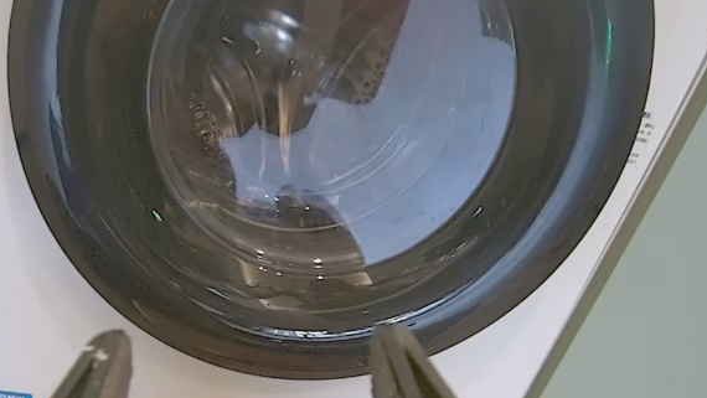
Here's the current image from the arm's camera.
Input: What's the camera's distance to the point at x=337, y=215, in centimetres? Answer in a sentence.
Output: From the lens, the point at x=337, y=215 is about 55.7 centimetres away.
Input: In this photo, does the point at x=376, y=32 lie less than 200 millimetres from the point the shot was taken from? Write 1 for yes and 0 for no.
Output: 0
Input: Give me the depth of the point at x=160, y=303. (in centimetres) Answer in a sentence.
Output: Seen from the camera, the point at x=160, y=303 lies at a depth of 50.7 centimetres.
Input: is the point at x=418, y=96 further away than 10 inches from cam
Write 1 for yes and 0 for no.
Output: 1
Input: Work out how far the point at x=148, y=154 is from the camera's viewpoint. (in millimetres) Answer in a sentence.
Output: The point at x=148, y=154 appears at a camera distance of 480 millimetres.
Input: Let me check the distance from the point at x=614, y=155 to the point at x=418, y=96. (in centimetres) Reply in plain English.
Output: Straight-line distance, the point at x=614, y=155 to the point at x=418, y=96: 16.6 centimetres.
